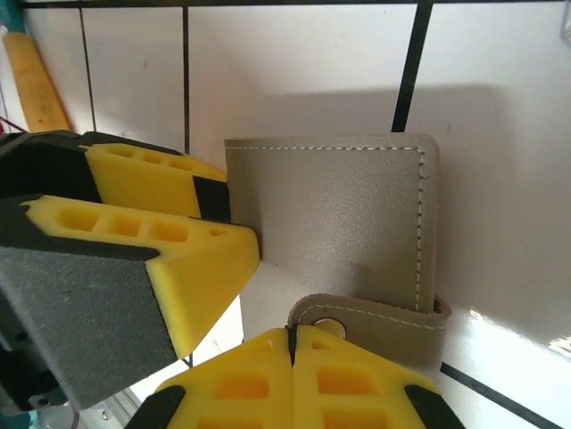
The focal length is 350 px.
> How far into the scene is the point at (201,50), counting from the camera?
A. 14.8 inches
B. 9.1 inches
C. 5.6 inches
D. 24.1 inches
C. 5.6 inches
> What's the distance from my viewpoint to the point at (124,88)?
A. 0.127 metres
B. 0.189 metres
B. 0.189 metres
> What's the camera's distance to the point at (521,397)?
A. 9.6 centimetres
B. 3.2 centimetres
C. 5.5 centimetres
A. 9.6 centimetres
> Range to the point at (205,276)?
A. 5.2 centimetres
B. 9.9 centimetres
B. 9.9 centimetres
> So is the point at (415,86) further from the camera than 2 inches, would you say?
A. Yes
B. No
A. Yes
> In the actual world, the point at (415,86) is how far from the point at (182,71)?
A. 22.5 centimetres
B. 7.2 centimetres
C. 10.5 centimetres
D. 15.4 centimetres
C. 10.5 centimetres
